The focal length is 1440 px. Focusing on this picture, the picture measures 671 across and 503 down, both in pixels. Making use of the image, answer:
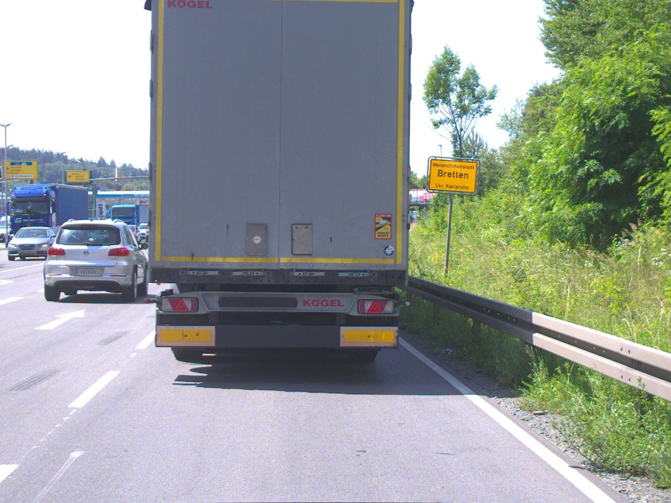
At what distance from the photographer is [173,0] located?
45.0 feet

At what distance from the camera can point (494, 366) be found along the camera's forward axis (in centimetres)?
1651

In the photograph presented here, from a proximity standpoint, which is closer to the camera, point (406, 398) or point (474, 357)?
point (406, 398)

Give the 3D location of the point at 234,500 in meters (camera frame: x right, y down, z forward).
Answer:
(-0.58, 1.41, 8.17)

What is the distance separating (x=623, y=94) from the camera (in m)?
27.5

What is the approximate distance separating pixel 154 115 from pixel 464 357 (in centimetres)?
585

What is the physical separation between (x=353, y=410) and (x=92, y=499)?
14.5 feet

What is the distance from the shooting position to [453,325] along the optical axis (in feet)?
62.9

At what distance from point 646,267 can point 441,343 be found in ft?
17.5

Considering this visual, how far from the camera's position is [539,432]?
1109cm

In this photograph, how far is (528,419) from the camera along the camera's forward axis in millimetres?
12107

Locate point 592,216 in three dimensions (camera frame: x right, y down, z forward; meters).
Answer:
(5.04, -0.68, 28.24)

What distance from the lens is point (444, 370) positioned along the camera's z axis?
52.6ft

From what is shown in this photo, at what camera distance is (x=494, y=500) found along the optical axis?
8297mm

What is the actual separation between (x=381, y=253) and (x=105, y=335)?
23.8 ft

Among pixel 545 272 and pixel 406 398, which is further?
pixel 545 272

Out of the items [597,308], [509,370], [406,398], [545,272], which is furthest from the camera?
[545,272]

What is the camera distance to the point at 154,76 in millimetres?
13689

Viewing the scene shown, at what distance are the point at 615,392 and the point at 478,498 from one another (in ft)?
8.63

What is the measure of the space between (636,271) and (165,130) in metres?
12.3

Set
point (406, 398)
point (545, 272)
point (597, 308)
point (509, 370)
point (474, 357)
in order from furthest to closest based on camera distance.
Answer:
point (545, 272) → point (597, 308) → point (474, 357) → point (509, 370) → point (406, 398)

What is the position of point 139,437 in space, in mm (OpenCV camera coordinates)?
(-1441, 1359, 10547)
